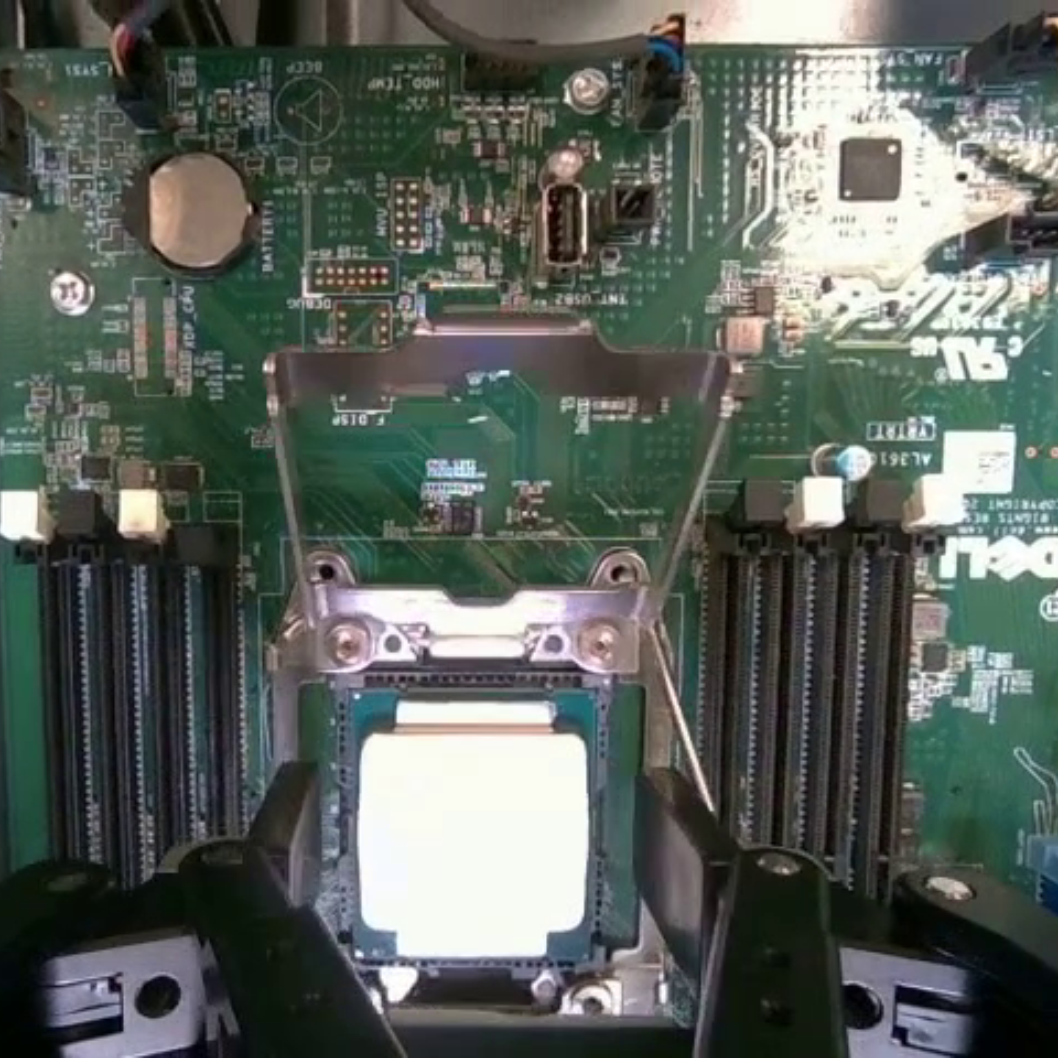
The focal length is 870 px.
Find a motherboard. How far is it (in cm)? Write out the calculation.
Position in the image: (468, 408)
Edges: (540, 69), (552, 963)
Size in the image = √((552 - 540)² + (963 - 69)²) = 894 px
Real size ≈ 16.4 cm
Distance = focal length × real size / size in the image = 870 × 16.4 / 894 = 16.0 cm
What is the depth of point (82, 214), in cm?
15.8
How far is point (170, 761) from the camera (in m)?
0.164
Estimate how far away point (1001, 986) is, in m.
0.083
